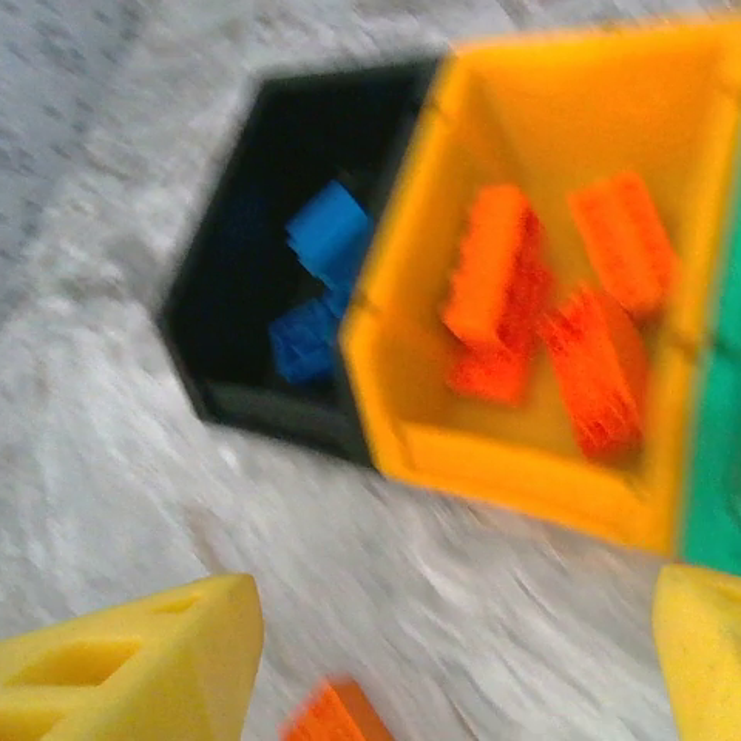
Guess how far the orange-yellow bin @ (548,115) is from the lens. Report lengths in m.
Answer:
0.261m
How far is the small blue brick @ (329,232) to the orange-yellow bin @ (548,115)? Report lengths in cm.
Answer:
12.4cm
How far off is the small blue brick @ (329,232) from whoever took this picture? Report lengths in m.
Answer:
0.314m
